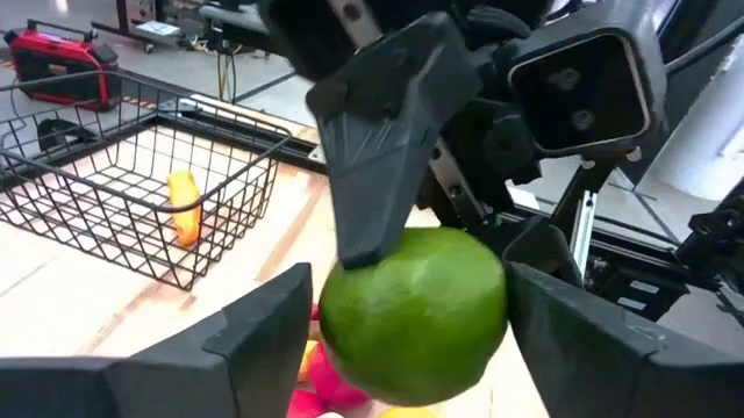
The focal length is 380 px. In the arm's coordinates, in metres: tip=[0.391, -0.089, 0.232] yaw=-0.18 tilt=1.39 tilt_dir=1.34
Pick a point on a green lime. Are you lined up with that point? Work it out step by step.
Green lime: at (414, 308)
Going straight down, the gripper lands at: (410, 277)
Offset right in the picture ≈ -0.004 m
Offset up in the picture ≈ -0.026 m
Picture right, in the arm's axes = (cos(yaw), sin(yaw)) = (cos(-0.18), sin(-0.18)) = (0.984, -0.179)
Picture up, in the arm's axes = (-sin(yaw), cos(yaw)) = (0.179, 0.984)
Move = offset right × picture right + offset up × picture up = -0.004 × (0.984, -0.179) + (-0.026) × (0.179, 0.984) = (-0.009, -0.025) m
Goal = tip + move = (0.391, -0.089) + (-0.009, -0.025) = (0.382, -0.114) m
Distance to move = √((-0.009)² + (-0.025)²) = 0.027 m
Lined up (within 0.02 m)? 0.027 ≥ 0.02, so no
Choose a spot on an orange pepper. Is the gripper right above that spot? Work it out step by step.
Orange pepper: at (181, 185)
Going straight down, the gripper lands at: (410, 277)
Offset right in the picture ≈ -0.208 m
Offset up in the picture ≈ 0.340 m
Picture right, in the arm's axes = (cos(yaw), sin(yaw)) = (cos(-0.18), sin(-0.18)) = (0.984, -0.179)
Picture up, in the arm's axes = (-sin(yaw), cos(yaw)) = (0.179, 0.984)
Move = offset right × picture right + offset up × picture up = -0.208 × (0.984, -0.179) + 0.340 × (0.179, 0.984) = (-0.144, 0.372) m
Goal = tip + move = (0.391, -0.089) + (-0.144, 0.372) = (0.247, 0.283) m
Distance to move = √((-0.144)² + 0.372²) = 0.399 m
Lined up (within 0.02 m)? 0.399 ≥ 0.02, so no
